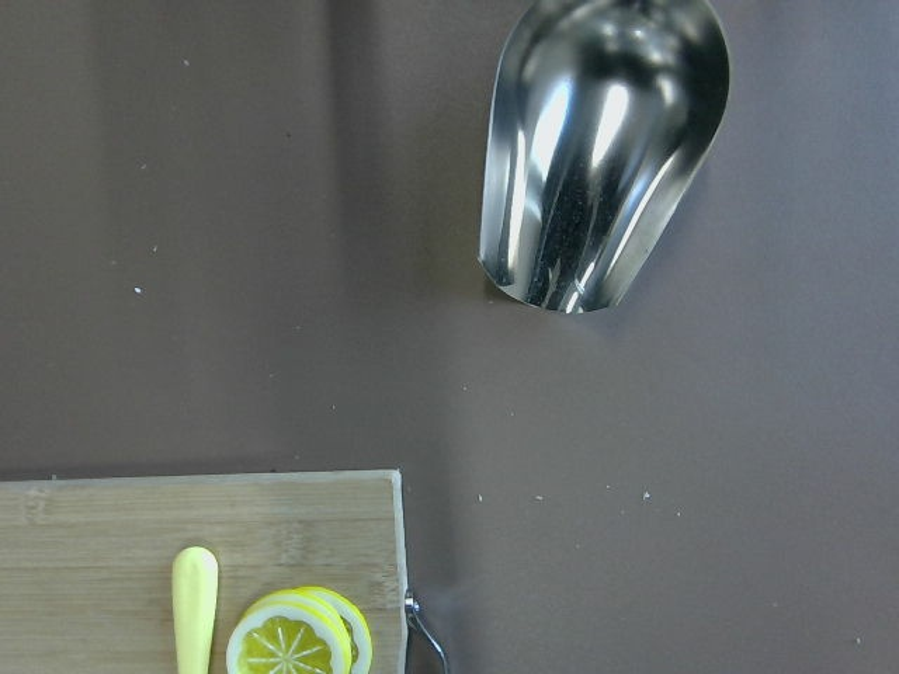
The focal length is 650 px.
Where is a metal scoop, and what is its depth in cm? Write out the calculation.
Position in the image: (606, 155)
Opposite edges: (487, 143), (701, 162)
Size in pixels = √((701 − 487)² + (162 − 143)²) = 215 px
True size ≈ 9.2 cm
Distance = focal length × true size ÷ size in pixels = 650 × 9.2 ÷ 215 = 27.8 cm
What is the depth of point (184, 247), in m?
0.335
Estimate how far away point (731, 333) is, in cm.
31.2
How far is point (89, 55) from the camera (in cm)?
33.6
